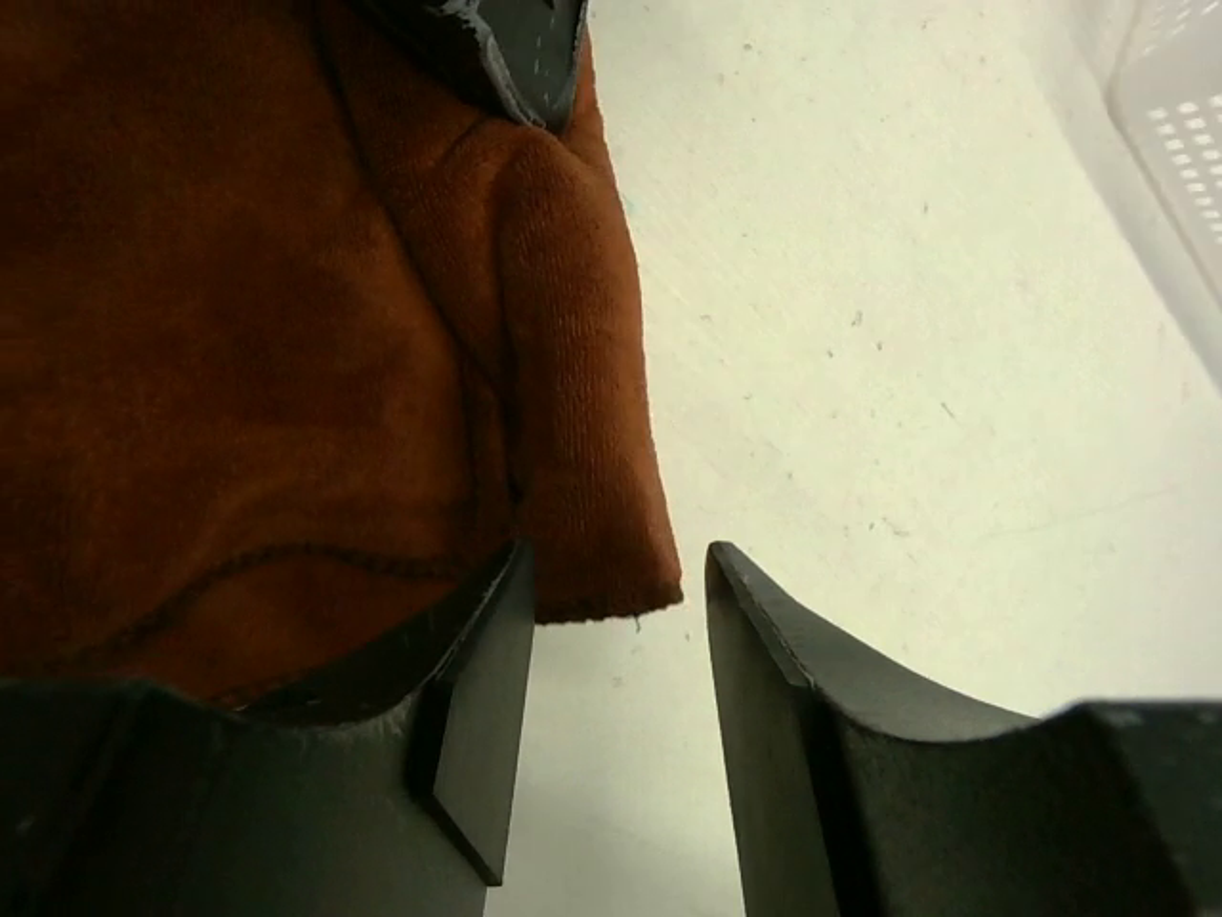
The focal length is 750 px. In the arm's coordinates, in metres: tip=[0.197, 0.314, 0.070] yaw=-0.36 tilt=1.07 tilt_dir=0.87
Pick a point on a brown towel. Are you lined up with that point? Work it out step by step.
Brown towel: pixel (319, 323)
Going straight down, the gripper lands at: (569, 558)
Gap right in the image ≈ -0.051 m
Gap up in the image ≈ 0.052 m
Image right, in the arm's axes = (cos(yaw), sin(yaw)) = (cos(-0.36), sin(-0.36)) = (0.936, -0.352)
Image up, in the arm's axes = (-sin(yaw), cos(yaw)) = (0.352, 0.936)
Move = gap right * image right + gap up * image up = -0.051 * (0.936, -0.352) + 0.052 * (0.352, 0.936) = (-0.029, 0.067) m
New position = tip + move = (0.197, 0.314) + (-0.029, 0.067) = (0.168, 0.381) m
Distance to move = sqrt((-0.029)^2 + 0.067^2) = 0.073 m
Lined up (within 0.02 m)? 0.073 >= 0.02, so no
